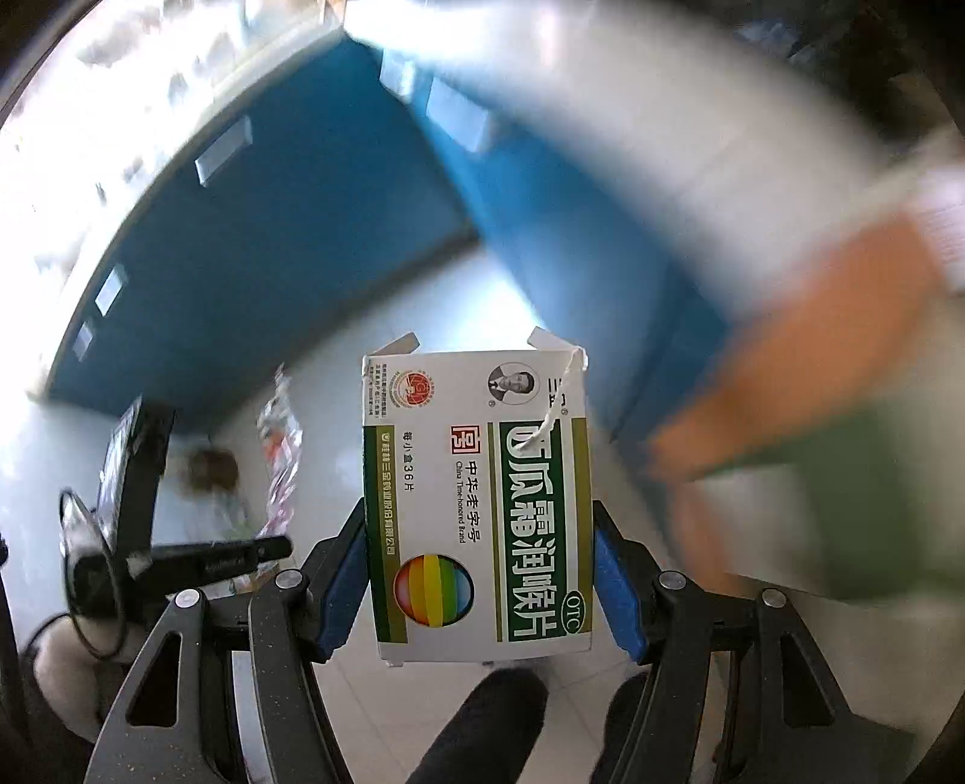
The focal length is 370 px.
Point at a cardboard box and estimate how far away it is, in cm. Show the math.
Position in the image: (477, 518)
Endpoints: (365, 500), (590, 492)
Size in the image = sqrt((590 - 365)**2 + (500 - 492)**2) = 225 px
Physical size ~ 6.3 cm
Distance from the camera = focal length * physical size / size in the image = 370 * 6.3 / 225 = 10.4 cm
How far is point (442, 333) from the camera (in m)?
0.941
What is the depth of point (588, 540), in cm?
9.8
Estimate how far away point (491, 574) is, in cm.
9.5
